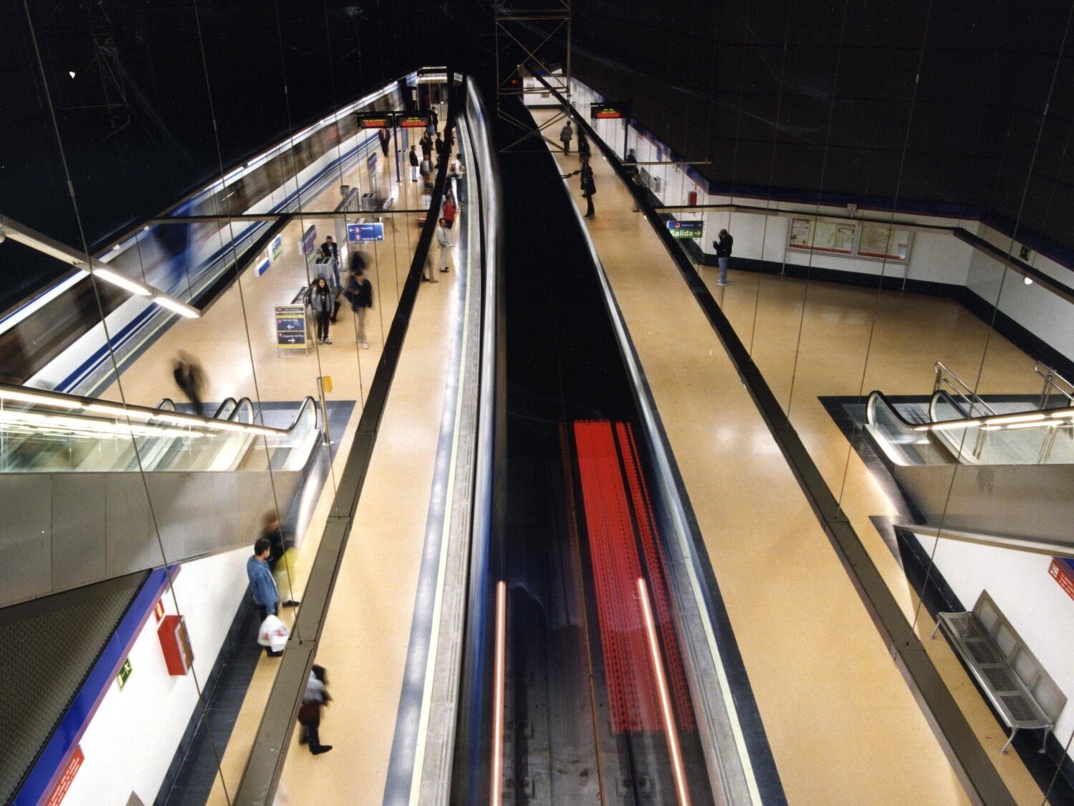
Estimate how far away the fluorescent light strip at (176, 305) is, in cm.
445.3
